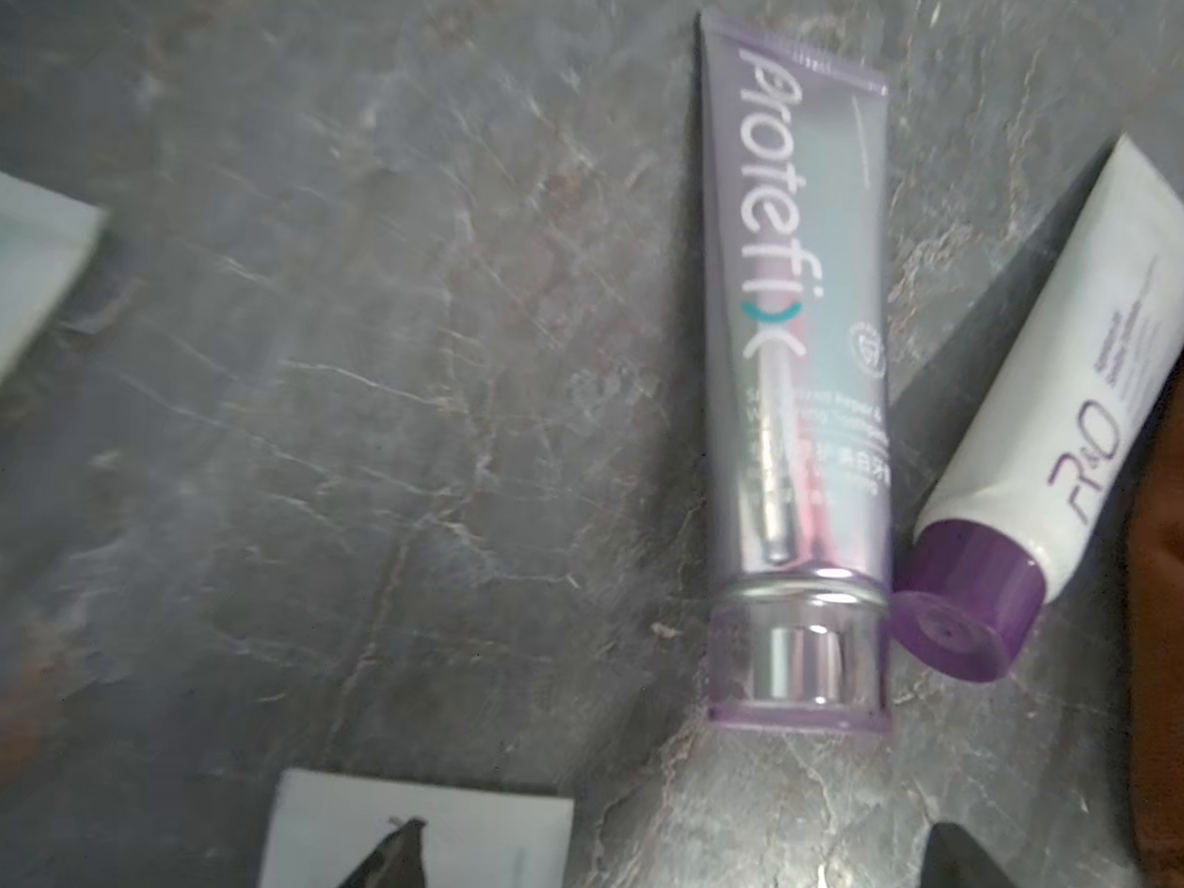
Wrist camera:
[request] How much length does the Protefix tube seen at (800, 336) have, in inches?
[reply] Maybe 5.9 inches.
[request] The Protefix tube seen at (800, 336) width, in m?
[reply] Just about 0.037 metres.
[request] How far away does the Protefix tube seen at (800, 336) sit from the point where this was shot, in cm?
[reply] 13.0 centimetres or so.
